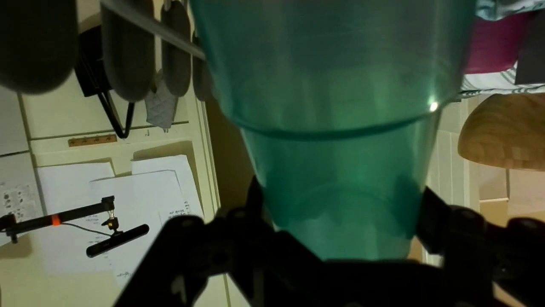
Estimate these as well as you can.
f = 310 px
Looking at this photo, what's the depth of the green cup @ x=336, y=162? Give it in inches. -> roughly 3.9 inches
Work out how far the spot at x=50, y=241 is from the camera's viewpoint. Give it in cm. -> roughly 218.6 centimetres
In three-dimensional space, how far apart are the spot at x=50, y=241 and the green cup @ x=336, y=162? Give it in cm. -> roughly 269.0 centimetres
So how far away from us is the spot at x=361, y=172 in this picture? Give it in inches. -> roughly 4.0 inches
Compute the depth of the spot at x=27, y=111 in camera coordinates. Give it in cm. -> roughly 205.3 centimetres
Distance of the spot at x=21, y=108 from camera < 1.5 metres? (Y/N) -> N
